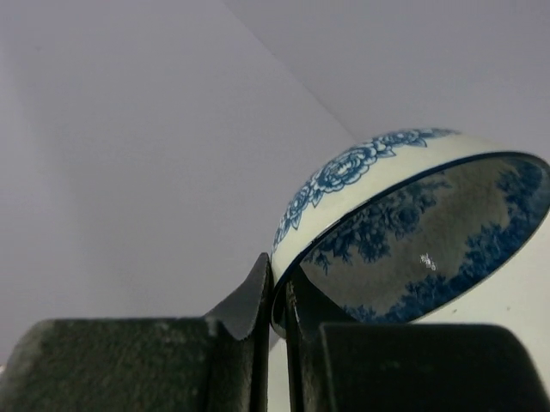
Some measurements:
Query: Is the spot at (448,49) nearer the camera than the spot at (42,58), or is it the reverse?
A: the spot at (42,58) B: the spot at (448,49)
Result: B: the spot at (448,49)
Query: Give an estimate of the distance between the spot at (28,165) and the spot at (121,152).
A: 30.0 centimeters B: 14.1 centimeters
Result: B: 14.1 centimeters
Query: distance from camera to the spot at (26,209)?
A: 55.8 centimeters B: 88.8 centimeters
Result: A: 55.8 centimeters
Query: What's the camera depth reading for the spot at (106,118)?
A: 57.6 centimeters B: 119.0 centimeters
Result: A: 57.6 centimeters
Query: Tell me the distance from the viewpoint to the spot at (121,152).
A: 29.1 centimeters B: 60.3 centimeters C: 125.2 centimeters
Result: B: 60.3 centimeters
Query: Measure the straight-line distance from the spot at (62,104) to the spot at (448,49).
A: 113.6 centimeters B: 56.6 centimeters
Result: B: 56.6 centimeters
Query: What's the distance to the spot at (28,165) from the camera position?
A: 29.4 centimeters B: 16.1 centimeters C: 54.0 centimeters
Result: C: 54.0 centimeters
